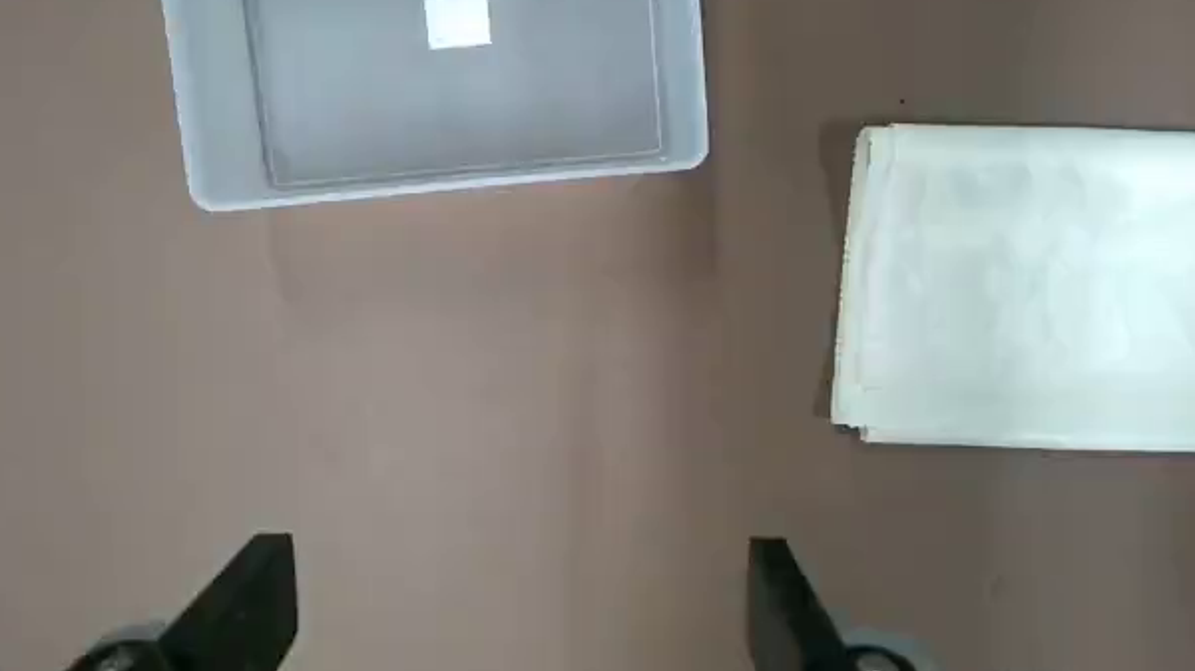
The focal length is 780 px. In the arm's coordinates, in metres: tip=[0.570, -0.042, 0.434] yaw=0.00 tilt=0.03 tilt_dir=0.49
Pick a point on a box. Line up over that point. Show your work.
Box: at (447, 180)
Going straight down, the gripper lands at: (551, 301)
Gap right in the picture: about -0.066 m
Gap up in the picture: about 0.088 m
Picture right, in the arm's axes = (cos(yaw), sin(yaw)) = (cos(0.00), sin(0.00)) = (1.000, 0.000)
Picture up, in the arm's axes = (-sin(yaw), cos(yaw)) = (0.000, 1.000)
Move = gap right * picture right + gap up * picture up = -0.066 * (1.000, 0.000) + 0.088 * (0.000, 1.000) = (-0.066, 0.088) m
Target = tip + move = (0.570, -0.042) + (-0.066, 0.088) = (0.504, 0.046) m
Distance to move = sqrt((-0.066)^2 + 0.088^2) = 0.110 m
Lined up to begin with (within 0.02 m)? 0.110 >= 0.02, so no
